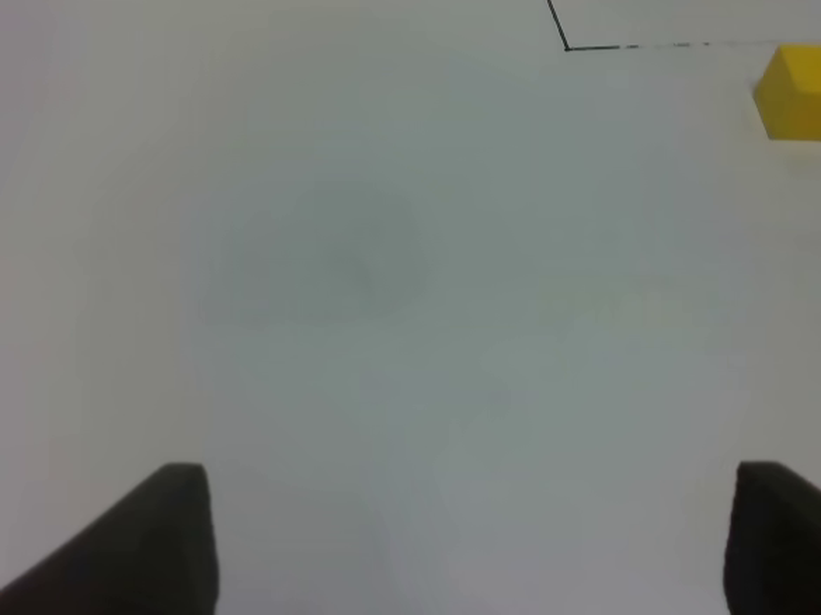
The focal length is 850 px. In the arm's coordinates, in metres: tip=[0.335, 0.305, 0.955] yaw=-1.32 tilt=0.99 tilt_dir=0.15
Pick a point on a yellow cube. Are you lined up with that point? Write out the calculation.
Yellow cube: pixel (809, 91)
Spot straight below the gripper: below the image
Error right in the image ≈ 0.227 m
Error up in the image ≈ 0.306 m
Image right, in the arm's axes = (cos(yaw), sin(yaw)) = (cos(-1.32), sin(-1.32)) = (0.248, -0.969)
Image up, in the arm's axes = (-sin(yaw), cos(yaw)) = (0.969, 0.248)
Move = error right * image right + error up * image up = 0.227 * (0.248, -0.969) + 0.306 * (0.969, 0.248) = (0.353, -0.144) m
New position = tip + move = (0.335, 0.305) + (0.353, -0.144) = (0.688, 0.161) m
Distance to move = sqrt(0.353^2 + (-0.144)^2) = 0.381 m
Lined up (within 0.02 m)? 0.381 >= 0.02, so no
